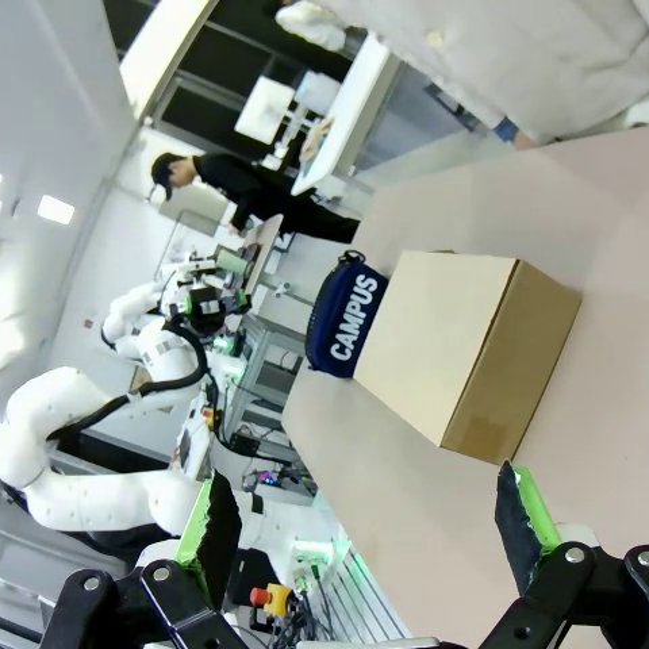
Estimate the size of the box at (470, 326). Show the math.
Actual span: about 18.0 cm
Edges: (426, 437), (499, 257)
Span in pixels = sqrt((499 - 426)^2 + (437 - 257)^2) = 194 px
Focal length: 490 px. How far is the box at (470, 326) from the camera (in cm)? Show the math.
Distance from the camera = focal length * actual span / span in pixels = 490 * 18.0 / 194 = 45.5 cm
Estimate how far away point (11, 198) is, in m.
2.681
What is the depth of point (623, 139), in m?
0.449
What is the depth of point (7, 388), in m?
3.810
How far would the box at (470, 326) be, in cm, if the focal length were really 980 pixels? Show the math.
Distance from the camera = focal length * actual span / span in pixels = 980 * 18.0 / 194 = 90.9 cm
